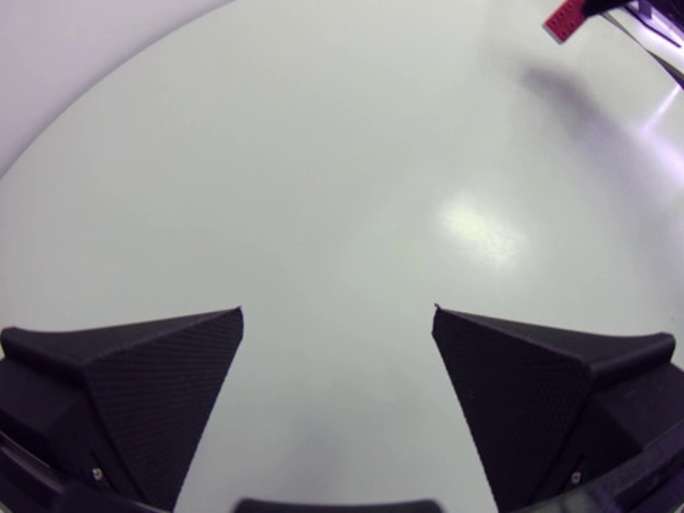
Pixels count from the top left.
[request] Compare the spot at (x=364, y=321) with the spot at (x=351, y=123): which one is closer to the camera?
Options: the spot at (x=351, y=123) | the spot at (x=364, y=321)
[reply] the spot at (x=364, y=321)
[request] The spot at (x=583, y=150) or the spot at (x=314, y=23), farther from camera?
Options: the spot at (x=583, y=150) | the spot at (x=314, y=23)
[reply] the spot at (x=314, y=23)
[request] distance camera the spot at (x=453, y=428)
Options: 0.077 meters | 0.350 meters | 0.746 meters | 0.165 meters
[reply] 0.165 meters
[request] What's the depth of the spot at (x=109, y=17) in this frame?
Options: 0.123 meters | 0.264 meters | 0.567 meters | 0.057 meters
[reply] 0.264 meters
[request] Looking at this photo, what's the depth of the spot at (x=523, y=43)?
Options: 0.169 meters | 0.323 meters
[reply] 0.323 meters
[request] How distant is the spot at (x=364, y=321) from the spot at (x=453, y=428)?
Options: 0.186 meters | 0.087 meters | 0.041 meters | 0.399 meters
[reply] 0.087 meters
